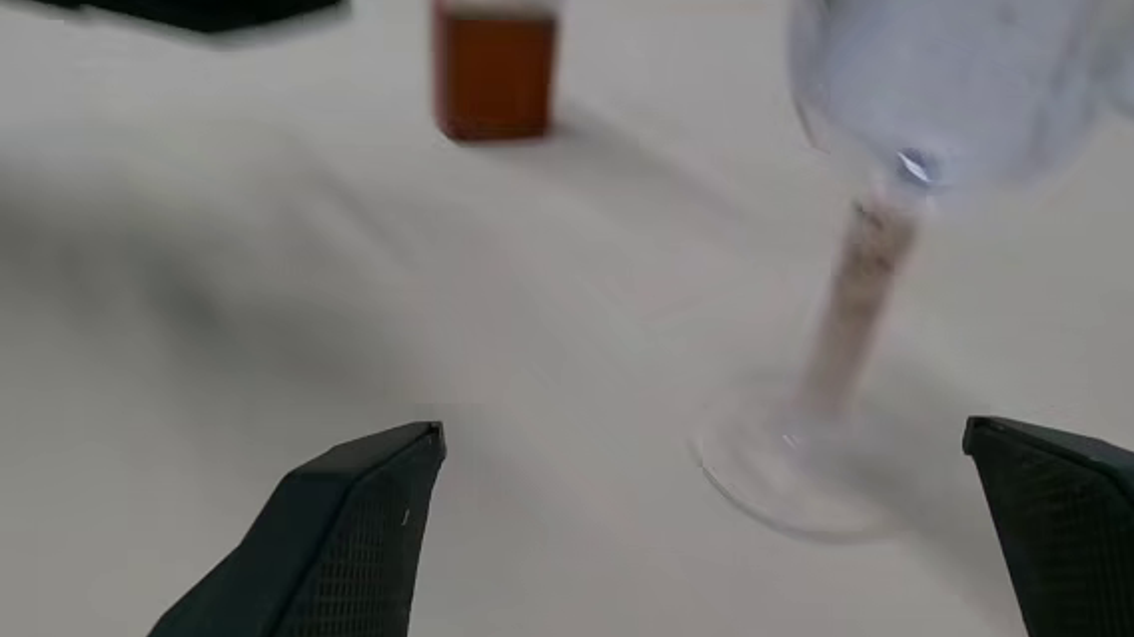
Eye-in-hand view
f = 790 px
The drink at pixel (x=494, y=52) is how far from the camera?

It's 37.1 centimetres away.

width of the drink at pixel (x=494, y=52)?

It measures about 5.7 centimetres.

